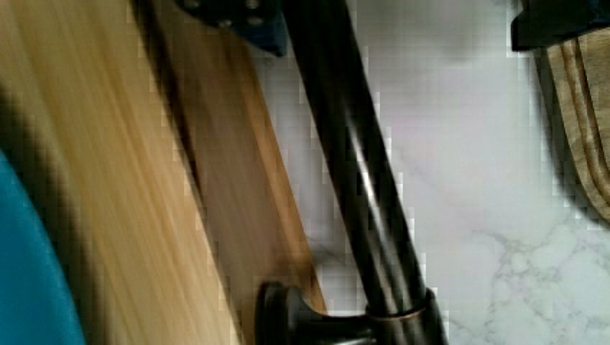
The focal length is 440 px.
Prompt: What's the spatial distance between the spot at pixel (548, 114) and the spot at pixel (2, 199)?
Options: 0.105 metres | 0.225 metres | 0.023 metres | 0.049 metres
Response: 0.225 metres

Prompt: Distance of the spot at pixel (72, 324) from the lens?
Options: 0.052 metres | 0.334 metres | 0.097 metres | 0.180 metres
Response: 0.097 metres

Prompt: distance from camera to the spot at pixel (301, 186)?
Options: 0.072 metres | 0.132 metres | 0.443 metres | 0.242 metres
Response: 0.242 metres

Prompt: I want to know how far the spot at pixel (548, 114) is from the camera.
Options: 0.051 metres | 0.106 metres | 0.221 metres
Response: 0.221 metres

Prompt: Of the spot at pixel (2, 199) and the spot at pixel (453, 120), which has the smaller depth?
Options: the spot at pixel (453, 120) | the spot at pixel (2, 199)
Response: the spot at pixel (2, 199)

Prompt: From the camera's point of view, which is nearer: the spot at pixel (5, 210) or the spot at pixel (369, 39)?
Options: the spot at pixel (369, 39) | the spot at pixel (5, 210)
Response: the spot at pixel (5, 210)

Prompt: How far do you reckon the spot at pixel (72, 324) is from the spot at pixel (5, 210)?
Options: 0.063 metres | 0.137 metres | 0.029 metres
Response: 0.029 metres

Prompt: Say how far the spot at pixel (301, 186) is from the spot at pixel (453, 120).
Options: 0.052 metres | 0.031 metres | 0.018 metres | 0.087 metres
Response: 0.087 metres

